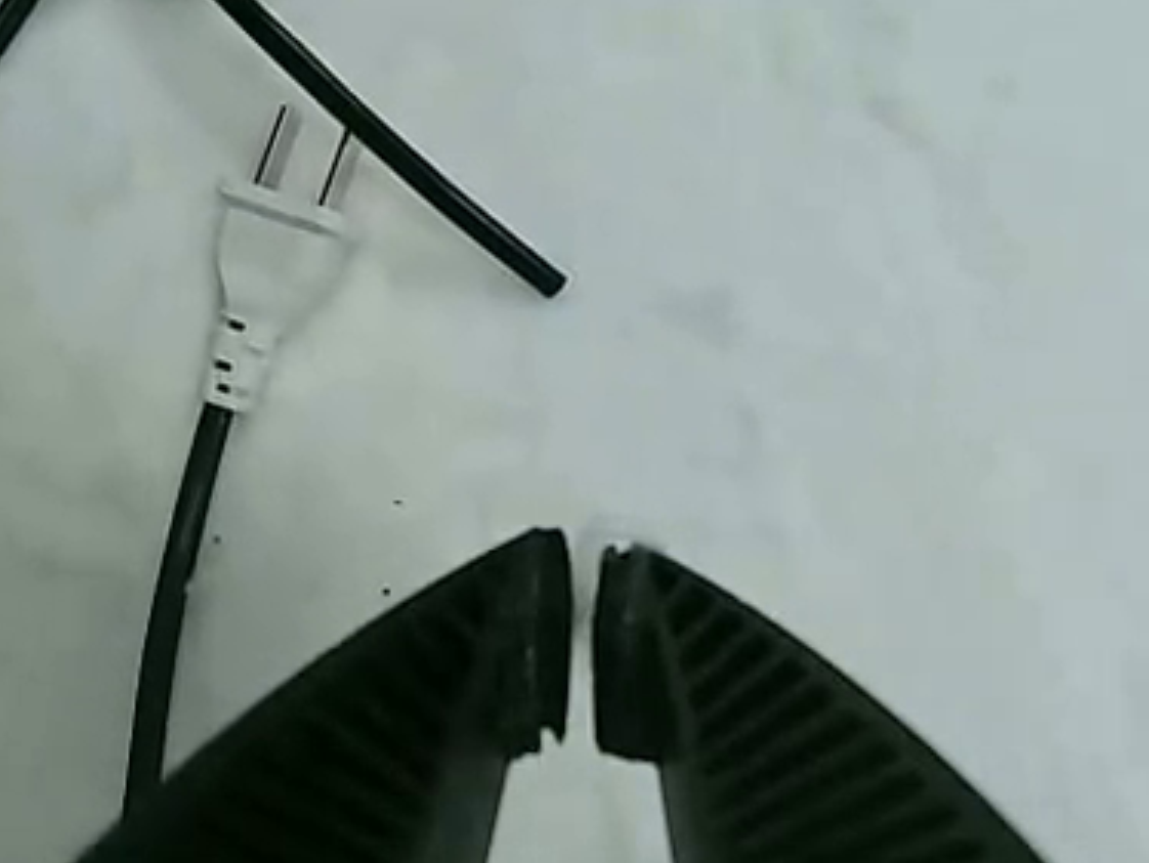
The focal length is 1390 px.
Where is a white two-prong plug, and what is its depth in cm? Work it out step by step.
Location: (284, 247)
Opposite edges: (220, 256), (342, 265)
Apparent size = √((342 − 220)² + (265 − 256)²) = 122 px
Physical size ≈ 2.1 cm
Depth = focal length × physical size / apparent size = 1390 × 2.1 / 122 = 23.9 cm
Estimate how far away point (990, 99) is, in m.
0.229
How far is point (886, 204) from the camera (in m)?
0.229
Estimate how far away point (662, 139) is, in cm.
23.6
